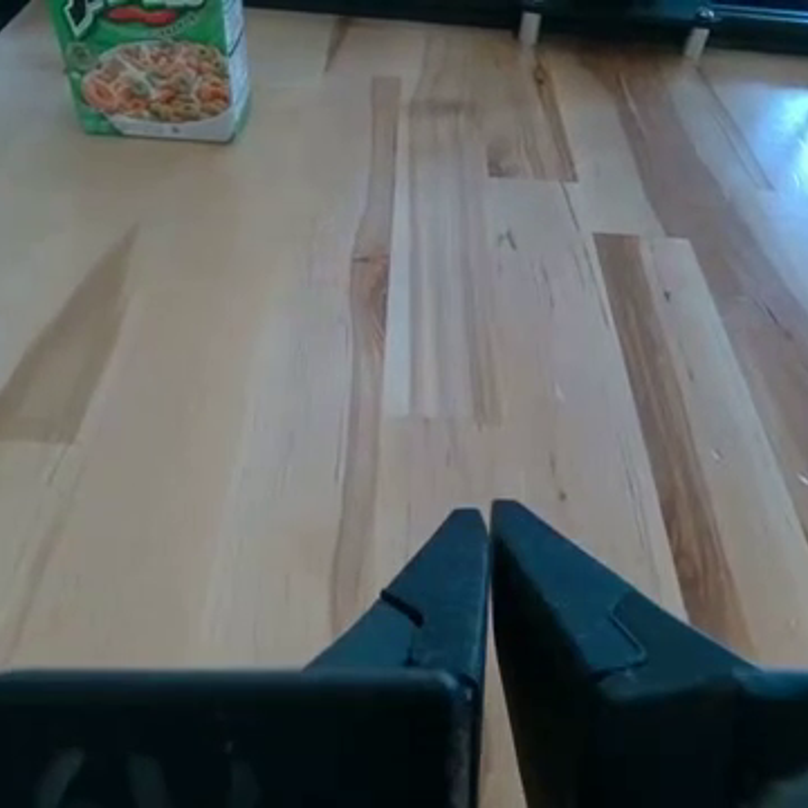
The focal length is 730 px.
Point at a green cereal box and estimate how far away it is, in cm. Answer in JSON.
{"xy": [155, 63], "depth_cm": 31.7}
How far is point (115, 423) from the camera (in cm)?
23.0
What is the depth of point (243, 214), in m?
0.31
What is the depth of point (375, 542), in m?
0.21
